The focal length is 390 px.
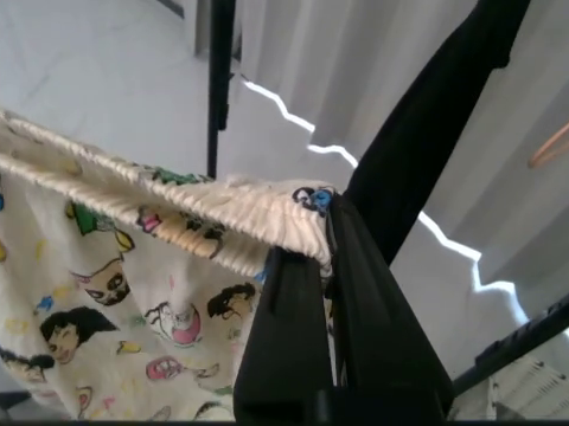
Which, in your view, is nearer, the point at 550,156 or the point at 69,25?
the point at 550,156

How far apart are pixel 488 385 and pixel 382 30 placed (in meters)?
1.044

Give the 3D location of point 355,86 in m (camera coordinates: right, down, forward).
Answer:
(0.254, -0.455, 1.382)

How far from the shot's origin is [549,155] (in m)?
0.997

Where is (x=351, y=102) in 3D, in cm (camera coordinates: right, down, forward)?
(24.9, -41.1, 142.4)

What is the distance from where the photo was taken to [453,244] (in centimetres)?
137.4

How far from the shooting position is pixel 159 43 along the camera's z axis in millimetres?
1865

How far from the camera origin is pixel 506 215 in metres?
1.197

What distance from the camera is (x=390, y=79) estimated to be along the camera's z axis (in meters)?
1.273

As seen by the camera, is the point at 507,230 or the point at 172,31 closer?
the point at 507,230

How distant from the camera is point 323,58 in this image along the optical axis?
1.415 meters

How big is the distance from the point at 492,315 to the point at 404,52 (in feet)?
2.866

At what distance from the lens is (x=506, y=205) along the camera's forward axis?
3.879ft

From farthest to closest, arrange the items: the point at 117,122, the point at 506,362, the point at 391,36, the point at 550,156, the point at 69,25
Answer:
the point at 69,25, the point at 117,122, the point at 391,36, the point at 550,156, the point at 506,362

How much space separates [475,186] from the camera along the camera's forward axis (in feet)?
4.043

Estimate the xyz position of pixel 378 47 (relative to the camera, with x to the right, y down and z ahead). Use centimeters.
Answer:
(30.8, -54.0, 124.9)

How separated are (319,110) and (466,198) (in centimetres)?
62.8

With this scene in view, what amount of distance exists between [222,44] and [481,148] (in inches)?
33.20

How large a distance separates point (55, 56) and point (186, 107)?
635mm

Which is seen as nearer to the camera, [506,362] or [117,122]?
[506,362]

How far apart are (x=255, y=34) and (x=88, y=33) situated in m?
0.841

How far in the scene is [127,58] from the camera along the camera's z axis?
68.61 inches

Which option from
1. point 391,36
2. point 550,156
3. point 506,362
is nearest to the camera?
point 506,362
